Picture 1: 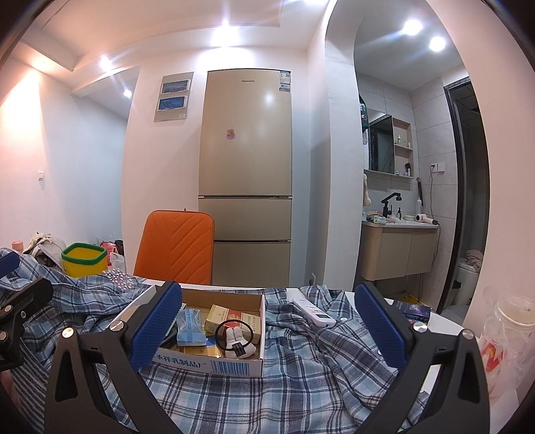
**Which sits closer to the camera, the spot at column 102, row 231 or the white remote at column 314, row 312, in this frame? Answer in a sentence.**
It's the white remote at column 314, row 312.

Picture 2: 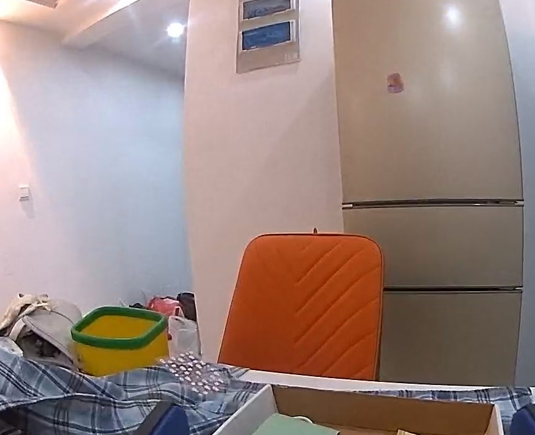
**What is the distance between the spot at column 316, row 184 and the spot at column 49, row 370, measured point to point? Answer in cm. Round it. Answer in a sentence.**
They're about 145 cm apart.

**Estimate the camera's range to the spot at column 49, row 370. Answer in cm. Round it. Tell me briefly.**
Roughly 32 cm from the viewpoint.

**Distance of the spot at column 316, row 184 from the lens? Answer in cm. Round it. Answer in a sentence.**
I'd estimate 168 cm.

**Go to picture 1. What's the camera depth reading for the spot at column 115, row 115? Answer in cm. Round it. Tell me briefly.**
Roughly 239 cm.

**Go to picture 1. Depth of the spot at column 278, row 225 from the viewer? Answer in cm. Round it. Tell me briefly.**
115 cm, roughly.

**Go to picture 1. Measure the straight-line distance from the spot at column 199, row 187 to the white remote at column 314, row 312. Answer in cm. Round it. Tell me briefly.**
Roughly 95 cm in a straight line.

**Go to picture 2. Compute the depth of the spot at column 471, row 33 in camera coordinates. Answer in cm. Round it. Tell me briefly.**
Estimated at 93 cm.

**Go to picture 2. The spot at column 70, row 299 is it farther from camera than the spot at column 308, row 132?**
Yes

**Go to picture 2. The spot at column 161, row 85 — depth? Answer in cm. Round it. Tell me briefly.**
Somewhere near 352 cm.

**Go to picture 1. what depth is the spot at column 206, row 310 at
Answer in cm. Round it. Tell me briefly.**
Approximately 38 cm.

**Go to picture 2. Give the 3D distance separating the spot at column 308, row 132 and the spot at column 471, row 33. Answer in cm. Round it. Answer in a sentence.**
That's roughly 87 cm.

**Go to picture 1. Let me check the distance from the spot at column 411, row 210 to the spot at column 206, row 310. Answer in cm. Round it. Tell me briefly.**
209 cm or so.

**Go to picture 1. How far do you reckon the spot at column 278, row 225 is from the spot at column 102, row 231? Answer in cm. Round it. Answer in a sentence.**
My estimate is 304 cm.

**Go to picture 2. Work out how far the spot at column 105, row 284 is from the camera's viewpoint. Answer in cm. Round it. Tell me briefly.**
293 cm from the camera.

